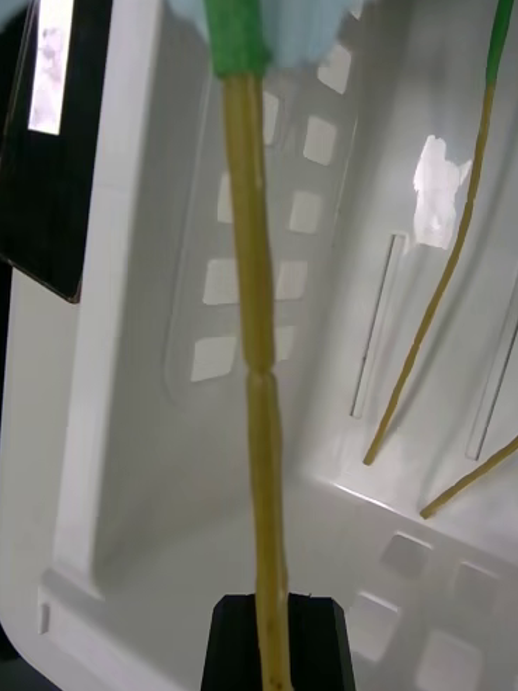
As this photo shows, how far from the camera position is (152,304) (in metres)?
0.148

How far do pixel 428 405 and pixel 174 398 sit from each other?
10.0 cm

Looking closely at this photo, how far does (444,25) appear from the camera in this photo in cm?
18.9

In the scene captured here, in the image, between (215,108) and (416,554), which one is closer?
(215,108)

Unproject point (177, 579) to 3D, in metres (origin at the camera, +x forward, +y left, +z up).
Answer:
(0.173, 0.025, -0.073)

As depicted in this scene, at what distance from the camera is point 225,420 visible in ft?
0.631

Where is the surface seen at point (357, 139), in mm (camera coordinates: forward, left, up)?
(207, -37, 78)

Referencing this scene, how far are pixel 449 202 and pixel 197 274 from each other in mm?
100

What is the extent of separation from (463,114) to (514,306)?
70 mm

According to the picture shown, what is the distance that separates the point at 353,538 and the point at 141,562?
77 millimetres

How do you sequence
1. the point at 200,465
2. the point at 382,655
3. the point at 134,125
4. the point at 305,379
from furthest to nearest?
the point at 305,379, the point at 200,465, the point at 382,655, the point at 134,125

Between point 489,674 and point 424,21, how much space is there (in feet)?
0.701

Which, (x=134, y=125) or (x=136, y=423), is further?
(x=136, y=423)

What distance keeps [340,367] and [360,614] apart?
9.4cm

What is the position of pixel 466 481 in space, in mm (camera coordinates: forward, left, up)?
(204, -78, -51)

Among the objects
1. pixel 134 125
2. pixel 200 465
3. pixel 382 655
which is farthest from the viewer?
pixel 200 465

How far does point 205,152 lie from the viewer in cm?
14.4

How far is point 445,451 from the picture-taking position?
8.21 inches

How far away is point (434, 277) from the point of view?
0.203 m

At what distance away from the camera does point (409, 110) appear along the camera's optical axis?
199 mm

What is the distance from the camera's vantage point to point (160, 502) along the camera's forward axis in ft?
0.585

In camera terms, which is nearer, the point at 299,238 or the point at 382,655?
the point at 382,655

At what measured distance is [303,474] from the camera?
234 mm
